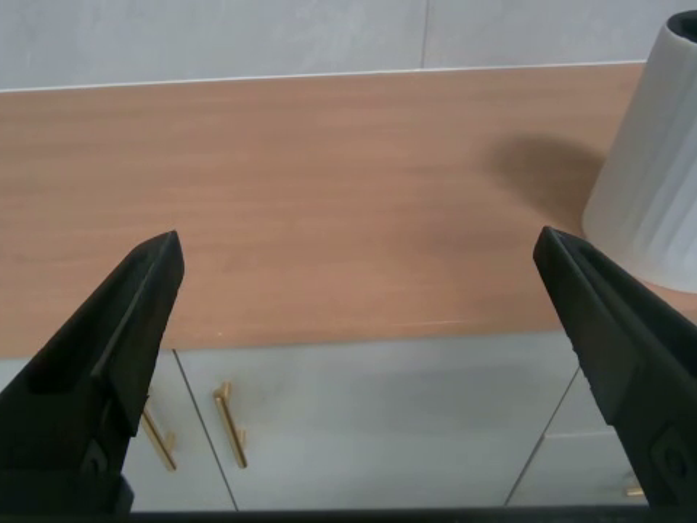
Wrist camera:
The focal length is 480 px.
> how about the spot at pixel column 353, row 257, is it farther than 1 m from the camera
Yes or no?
No.
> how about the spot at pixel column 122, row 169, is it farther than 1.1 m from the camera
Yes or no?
No.
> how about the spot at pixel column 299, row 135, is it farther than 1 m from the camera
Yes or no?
No.
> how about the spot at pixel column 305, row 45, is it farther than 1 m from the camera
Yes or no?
No.
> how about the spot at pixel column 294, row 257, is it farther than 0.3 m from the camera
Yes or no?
Yes.
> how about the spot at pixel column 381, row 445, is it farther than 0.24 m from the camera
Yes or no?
Yes.
